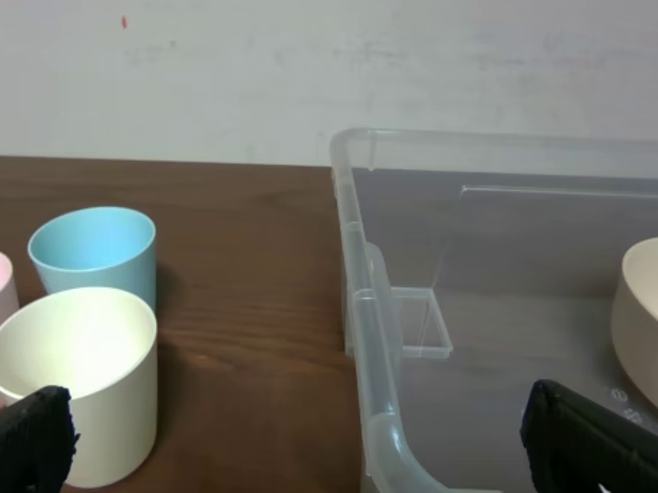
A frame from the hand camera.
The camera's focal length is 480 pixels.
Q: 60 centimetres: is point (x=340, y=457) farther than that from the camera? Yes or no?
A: No.
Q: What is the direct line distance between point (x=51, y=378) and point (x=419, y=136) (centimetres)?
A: 26.9 centimetres.
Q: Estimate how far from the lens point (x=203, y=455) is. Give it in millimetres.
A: 261 millimetres.
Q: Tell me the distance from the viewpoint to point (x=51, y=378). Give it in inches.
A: 9.8 inches.
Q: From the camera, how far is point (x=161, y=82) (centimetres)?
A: 53.0 centimetres.
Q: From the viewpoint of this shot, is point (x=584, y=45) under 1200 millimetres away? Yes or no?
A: Yes.
